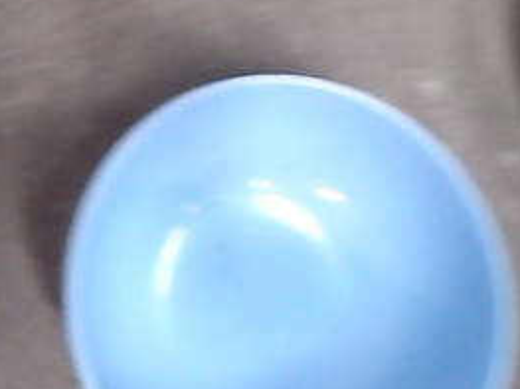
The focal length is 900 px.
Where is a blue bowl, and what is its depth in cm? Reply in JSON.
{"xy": [291, 295], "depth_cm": 31.0}
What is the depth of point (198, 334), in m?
0.295
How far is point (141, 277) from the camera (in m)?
0.286
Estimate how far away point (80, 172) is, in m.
0.306
